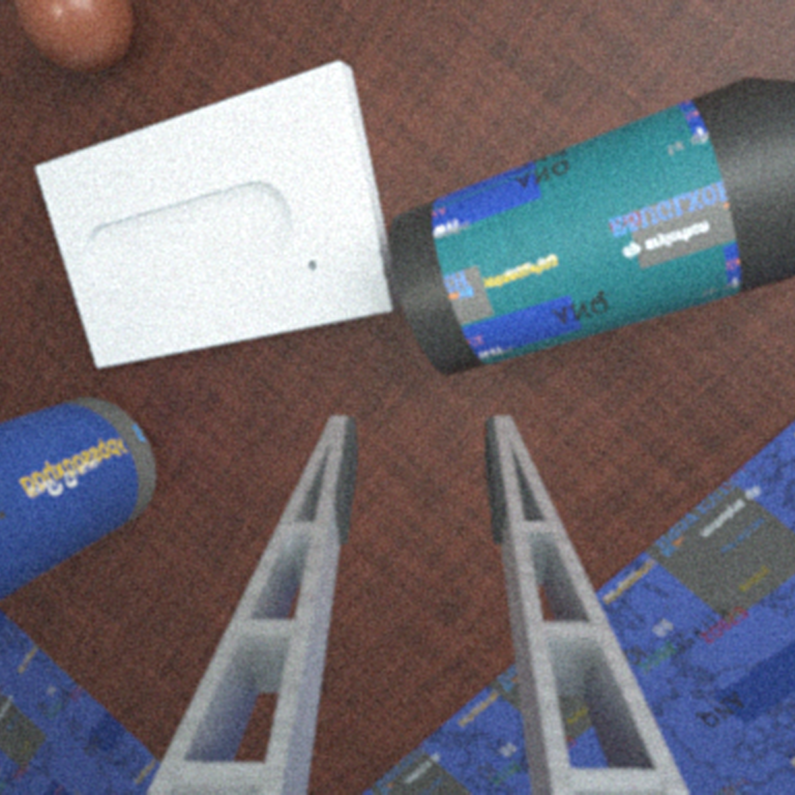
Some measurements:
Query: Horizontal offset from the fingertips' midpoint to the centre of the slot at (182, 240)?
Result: 14 cm
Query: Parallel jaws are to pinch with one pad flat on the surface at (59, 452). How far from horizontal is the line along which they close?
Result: 0°
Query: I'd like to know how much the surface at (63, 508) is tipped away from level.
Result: 90°
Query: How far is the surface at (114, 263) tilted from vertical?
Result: 90°
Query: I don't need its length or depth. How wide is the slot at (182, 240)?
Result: 3 cm
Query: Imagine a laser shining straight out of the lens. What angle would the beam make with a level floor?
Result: 67°
